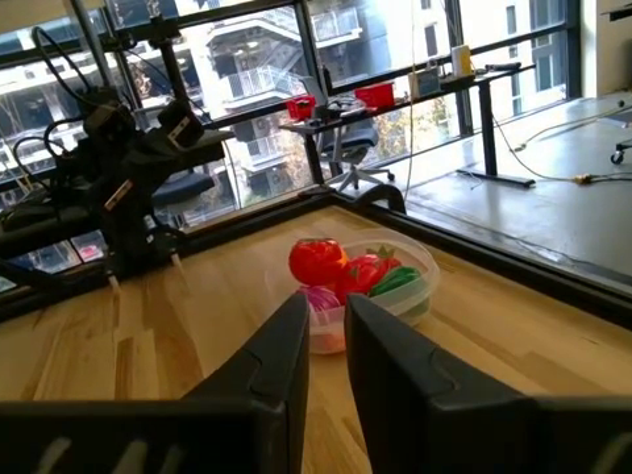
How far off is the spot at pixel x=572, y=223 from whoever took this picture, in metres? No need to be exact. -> 2.5 metres
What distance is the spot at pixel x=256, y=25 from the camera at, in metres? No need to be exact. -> 3.6 metres
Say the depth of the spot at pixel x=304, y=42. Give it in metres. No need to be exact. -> 3.5 metres
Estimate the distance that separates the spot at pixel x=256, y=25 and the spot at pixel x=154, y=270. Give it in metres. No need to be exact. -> 3.4 metres
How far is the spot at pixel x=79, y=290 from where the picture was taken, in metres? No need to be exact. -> 0.7 metres
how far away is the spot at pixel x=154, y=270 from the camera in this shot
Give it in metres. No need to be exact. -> 0.7 metres
